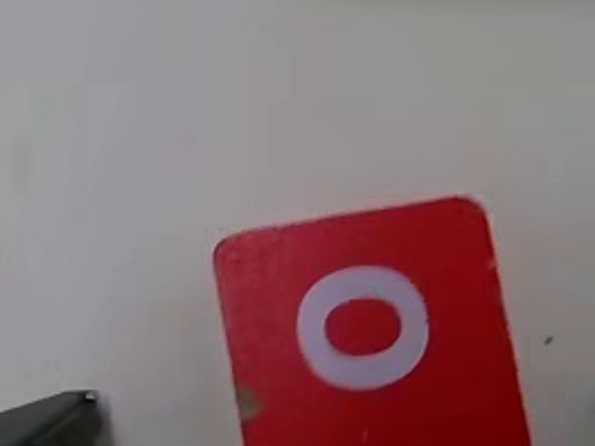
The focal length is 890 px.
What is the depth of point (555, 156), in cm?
10.8
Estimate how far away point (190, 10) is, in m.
0.11
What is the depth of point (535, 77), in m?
0.11
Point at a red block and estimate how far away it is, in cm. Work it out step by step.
Location: (370, 345)
Opposite edges: (235, 375), (508, 329)
Size in pixels = √((508 - 235)² + (375 - 329)²) = 277 px
Real size ≈ 3.0 cm
Distance from the camera = focal length · real size / size in pixels = 890 · 3.0 / 277 = 9.6 cm
